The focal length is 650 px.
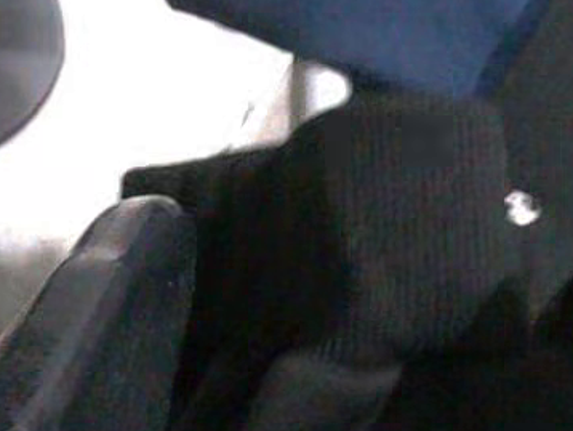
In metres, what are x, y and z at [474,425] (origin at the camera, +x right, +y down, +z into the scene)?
(0.026, 0.029, 0.089)

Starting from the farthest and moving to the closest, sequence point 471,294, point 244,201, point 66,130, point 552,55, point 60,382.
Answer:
1. point 66,130
2. point 552,55
3. point 244,201
4. point 471,294
5. point 60,382

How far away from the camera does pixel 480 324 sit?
9.1 centimetres

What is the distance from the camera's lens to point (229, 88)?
2.576ft

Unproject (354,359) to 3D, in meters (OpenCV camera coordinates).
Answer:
(0.010, 0.020, 0.092)

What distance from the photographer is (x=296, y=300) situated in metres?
0.101

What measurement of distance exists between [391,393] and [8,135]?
68.7cm

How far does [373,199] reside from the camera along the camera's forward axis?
9.3cm

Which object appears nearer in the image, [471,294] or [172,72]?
[471,294]

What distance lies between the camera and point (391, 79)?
0.169 m

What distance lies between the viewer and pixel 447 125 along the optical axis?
0.095m

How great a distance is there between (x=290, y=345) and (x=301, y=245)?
0.015 m

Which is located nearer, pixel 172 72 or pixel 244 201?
pixel 244 201

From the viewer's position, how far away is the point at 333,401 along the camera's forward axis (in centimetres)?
9.2

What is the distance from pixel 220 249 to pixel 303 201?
0.072 feet

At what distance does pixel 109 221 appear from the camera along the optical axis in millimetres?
91

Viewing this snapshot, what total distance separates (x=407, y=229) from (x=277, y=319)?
2.7cm

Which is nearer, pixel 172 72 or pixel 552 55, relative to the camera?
pixel 552 55

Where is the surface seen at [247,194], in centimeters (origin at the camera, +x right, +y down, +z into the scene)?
(-0.7, -0.4, 11.5)

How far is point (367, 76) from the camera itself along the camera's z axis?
17.0 cm

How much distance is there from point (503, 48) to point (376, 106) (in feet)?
0.290

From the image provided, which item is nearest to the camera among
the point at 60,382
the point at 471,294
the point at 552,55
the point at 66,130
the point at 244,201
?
the point at 60,382

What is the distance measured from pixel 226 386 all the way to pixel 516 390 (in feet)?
0.151
